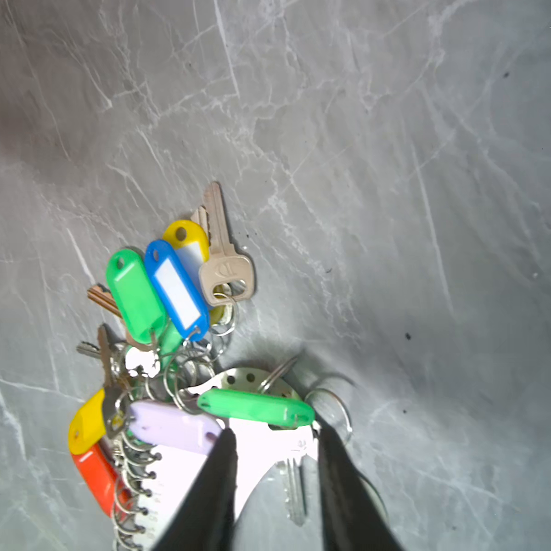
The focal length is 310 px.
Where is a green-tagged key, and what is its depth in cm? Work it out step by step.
Position in the image: (282, 412)
Endpoints: (198, 398), (314, 417)
Size in the image = sqrt((314 - 198)**2 + (417 - 398)**2) = 118 px
Physical size ~ 5.0 cm
Depth = focal length * physical size / size in the image = 310 * 5.0 / 118 = 13.1 cm
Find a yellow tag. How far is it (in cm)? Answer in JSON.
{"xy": [86, 427], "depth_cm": 16.6}
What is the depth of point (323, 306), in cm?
13.6
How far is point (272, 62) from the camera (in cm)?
13.5
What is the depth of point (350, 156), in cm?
12.9
